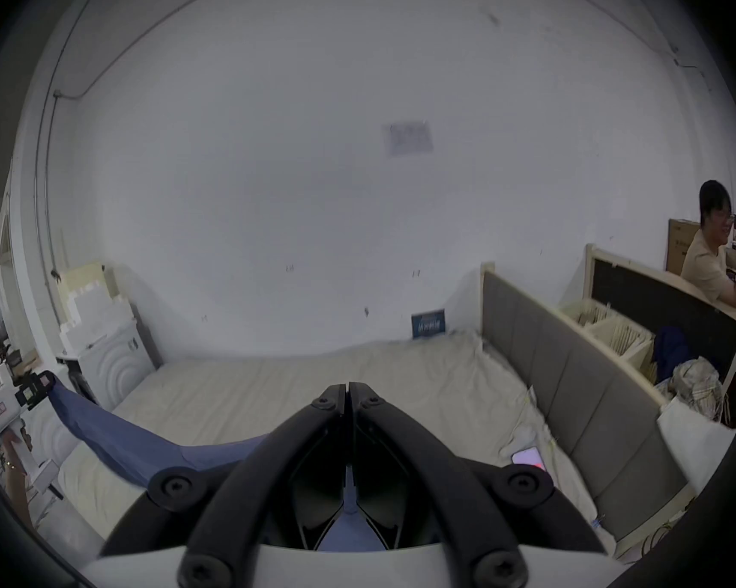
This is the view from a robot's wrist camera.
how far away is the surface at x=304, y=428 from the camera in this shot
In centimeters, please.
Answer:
7.1cm
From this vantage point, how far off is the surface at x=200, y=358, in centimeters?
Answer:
130.3cm
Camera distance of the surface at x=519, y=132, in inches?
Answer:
36.0in
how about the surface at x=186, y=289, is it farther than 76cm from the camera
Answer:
Yes
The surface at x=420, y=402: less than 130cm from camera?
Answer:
Yes
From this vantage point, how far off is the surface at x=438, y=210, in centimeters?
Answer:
106.3cm
